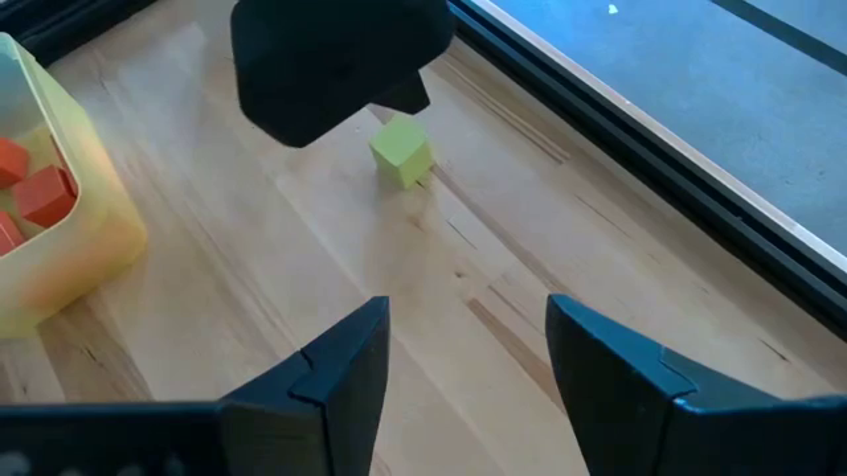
**From the wrist camera's view, which side of the orange brick at pixel (9,237) faces away from the gripper: left or right?**
Left

**Mirror this picture across its vertical midline: is the orange block at pixel (43,192) now right or left of centre?**
Right

**Would you need to subtract from the translucent yellow tray at pixel (72,253)'s x-coordinate to reach the centre's x?**
No

